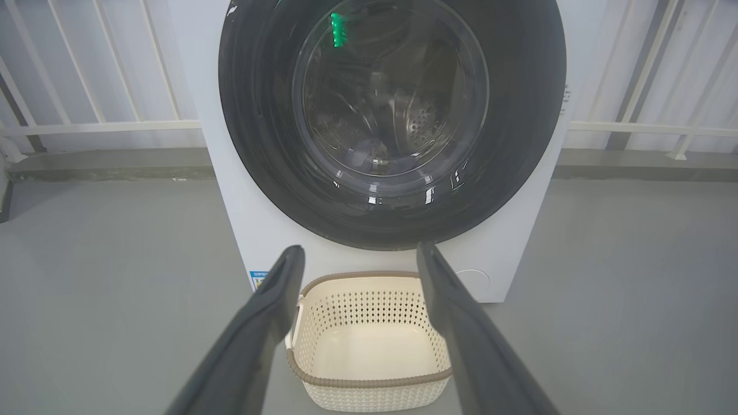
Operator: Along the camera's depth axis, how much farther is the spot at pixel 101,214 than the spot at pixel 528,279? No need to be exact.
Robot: 0.29 m
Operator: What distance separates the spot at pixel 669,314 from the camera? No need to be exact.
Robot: 0.62 m
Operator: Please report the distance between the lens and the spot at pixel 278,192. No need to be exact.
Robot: 0.46 m
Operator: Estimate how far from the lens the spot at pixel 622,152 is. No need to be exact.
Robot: 1.34 m
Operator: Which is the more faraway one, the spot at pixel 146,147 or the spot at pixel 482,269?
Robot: the spot at pixel 146,147
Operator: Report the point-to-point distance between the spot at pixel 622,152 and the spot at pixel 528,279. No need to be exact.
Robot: 1.12 m
